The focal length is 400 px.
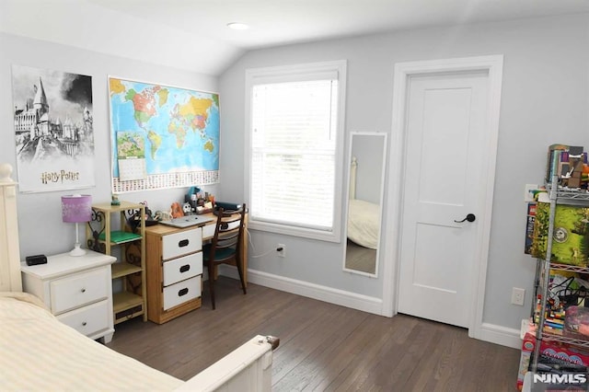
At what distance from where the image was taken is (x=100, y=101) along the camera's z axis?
3.20 meters

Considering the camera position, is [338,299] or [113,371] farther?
[338,299]

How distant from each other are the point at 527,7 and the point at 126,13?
8.98 feet

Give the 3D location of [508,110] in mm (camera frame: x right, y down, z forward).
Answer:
(1545, -615, 2906)

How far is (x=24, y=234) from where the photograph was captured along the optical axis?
2.80 metres

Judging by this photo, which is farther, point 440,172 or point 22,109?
point 440,172

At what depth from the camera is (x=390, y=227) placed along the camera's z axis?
11.3 ft

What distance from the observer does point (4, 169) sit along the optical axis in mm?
2430

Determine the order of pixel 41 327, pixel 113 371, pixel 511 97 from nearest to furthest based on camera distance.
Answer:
pixel 113 371
pixel 41 327
pixel 511 97

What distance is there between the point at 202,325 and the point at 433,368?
178 cm

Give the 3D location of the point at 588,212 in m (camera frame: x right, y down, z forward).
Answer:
(1.59, 0.09, 2.18)

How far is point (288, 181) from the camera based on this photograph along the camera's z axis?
4.00 meters

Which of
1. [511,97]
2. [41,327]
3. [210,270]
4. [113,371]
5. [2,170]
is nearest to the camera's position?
[113,371]

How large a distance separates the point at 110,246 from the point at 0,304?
0.97m

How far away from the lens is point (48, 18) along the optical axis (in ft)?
8.70

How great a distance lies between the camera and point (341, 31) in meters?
3.30

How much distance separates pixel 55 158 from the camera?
293cm

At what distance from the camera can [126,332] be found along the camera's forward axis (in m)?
3.11

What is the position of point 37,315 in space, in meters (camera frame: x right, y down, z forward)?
(-1.39, 0.64, 2.18)

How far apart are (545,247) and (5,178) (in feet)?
10.7

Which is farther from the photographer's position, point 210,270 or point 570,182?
point 210,270

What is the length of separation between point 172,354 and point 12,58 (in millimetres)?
2254

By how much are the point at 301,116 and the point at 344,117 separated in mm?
467
